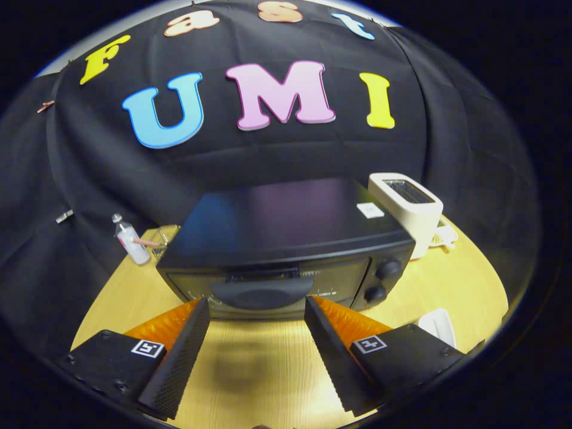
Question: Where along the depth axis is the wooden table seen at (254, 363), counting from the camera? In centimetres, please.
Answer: The camera is 21.8 centimetres from the wooden table seen at (254, 363).

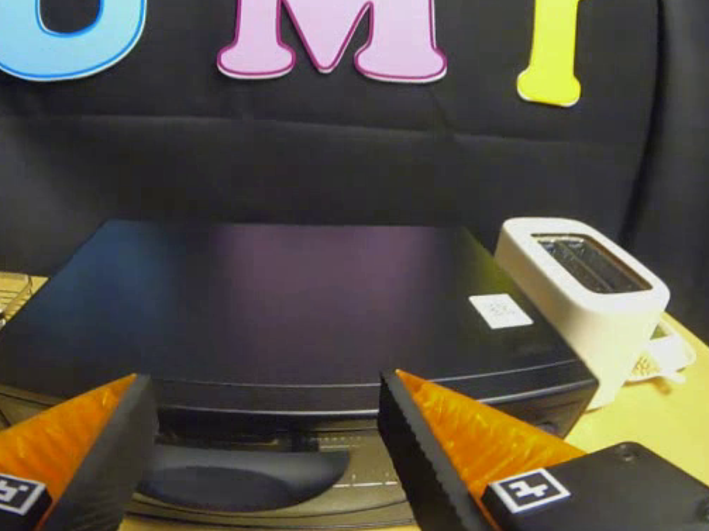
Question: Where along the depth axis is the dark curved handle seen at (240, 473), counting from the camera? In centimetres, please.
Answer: The camera is 17.6 centimetres from the dark curved handle seen at (240, 473).

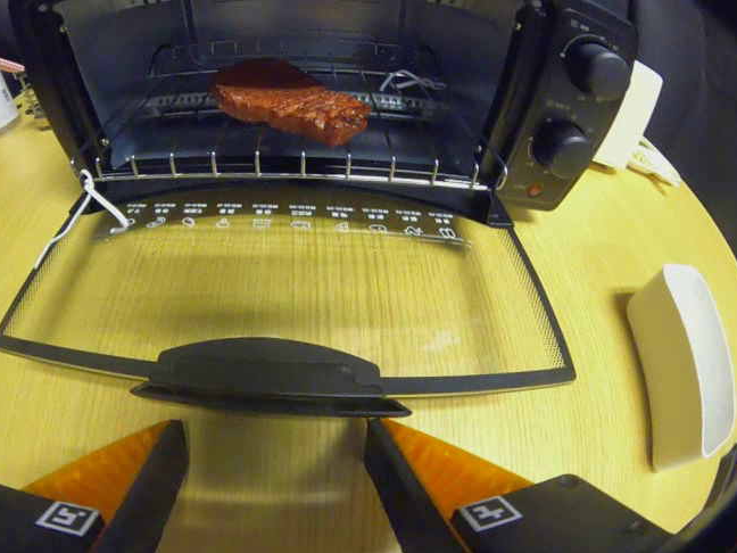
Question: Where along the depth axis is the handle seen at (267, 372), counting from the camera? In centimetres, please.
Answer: The camera is 11.8 centimetres from the handle seen at (267, 372).

